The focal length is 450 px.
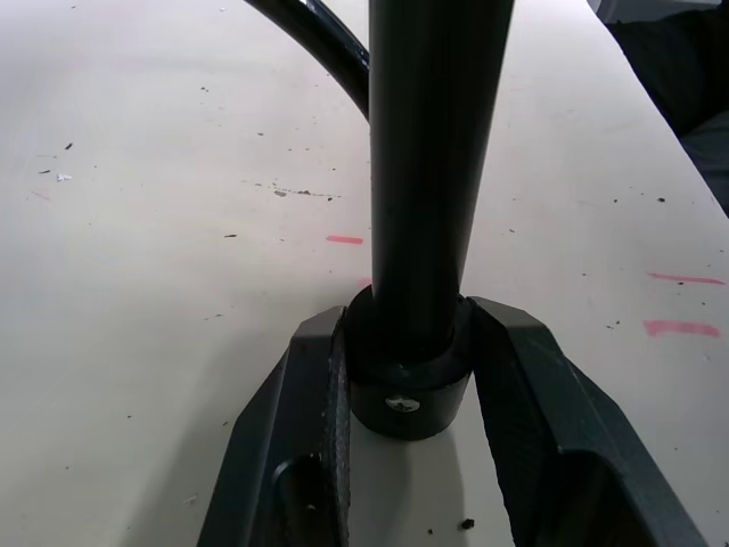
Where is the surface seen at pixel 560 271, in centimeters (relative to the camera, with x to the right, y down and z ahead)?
(5.7, 0.0, 13.2)

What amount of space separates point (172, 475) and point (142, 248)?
0.215 ft

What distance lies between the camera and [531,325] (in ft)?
0.25

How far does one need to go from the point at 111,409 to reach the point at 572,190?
0.15 m

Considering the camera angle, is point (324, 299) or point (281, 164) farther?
point (281, 164)

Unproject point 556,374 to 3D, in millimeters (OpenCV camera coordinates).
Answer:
(28, 15, 67)

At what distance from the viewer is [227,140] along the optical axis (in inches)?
6.36

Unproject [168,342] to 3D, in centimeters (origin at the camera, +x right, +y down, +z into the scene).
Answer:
(-4.8, 1.7, 10.8)

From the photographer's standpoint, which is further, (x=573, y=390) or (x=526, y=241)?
(x=526, y=241)

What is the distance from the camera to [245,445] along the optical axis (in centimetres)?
6.2

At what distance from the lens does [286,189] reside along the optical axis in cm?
14.7

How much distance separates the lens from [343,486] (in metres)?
0.07

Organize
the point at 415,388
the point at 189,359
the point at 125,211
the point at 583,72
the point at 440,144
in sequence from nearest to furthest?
the point at 440,144 < the point at 415,388 < the point at 189,359 < the point at 125,211 < the point at 583,72

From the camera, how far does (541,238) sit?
5.55 inches

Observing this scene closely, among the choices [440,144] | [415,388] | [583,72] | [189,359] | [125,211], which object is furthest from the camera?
[583,72]

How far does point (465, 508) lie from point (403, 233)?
58mm

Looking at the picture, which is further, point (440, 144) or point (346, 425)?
point (346, 425)

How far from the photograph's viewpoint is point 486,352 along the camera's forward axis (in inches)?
3.26

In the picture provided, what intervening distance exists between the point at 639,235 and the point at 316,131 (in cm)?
11.6

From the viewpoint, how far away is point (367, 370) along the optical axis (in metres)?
0.08

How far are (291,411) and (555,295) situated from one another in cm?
9.1

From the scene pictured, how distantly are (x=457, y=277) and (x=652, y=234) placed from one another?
0.10 m

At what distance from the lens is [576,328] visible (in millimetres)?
120
